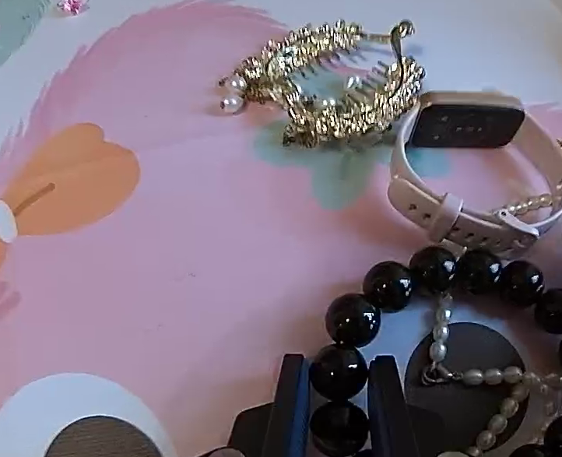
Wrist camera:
Operator: quick q: the point at (504, 61) under 490 mm from the cam? Reply YES or NO.
Robot: YES
Operator: Tell me if the point at (346, 308) is beyond 240 mm from the camera. Reply YES or NO.
Robot: NO
Operator: In terms of distance to the camera, which is greater: the point at (516, 257) or the point at (12, 135)?
Robot: the point at (12, 135)
Operator: Please determine how far apart the point at (504, 61) and the point at (12, 135) are. A rough figure will do.
Robot: approximately 229 mm
Operator: Now find how far the point at (536, 399) is from the point at (516, 257). A rough figure will do.
Robot: approximately 49 mm
Operator: how far is it the point at (509, 395) to the point at (346, 308)
A rough figure will do.
Robot: approximately 59 mm
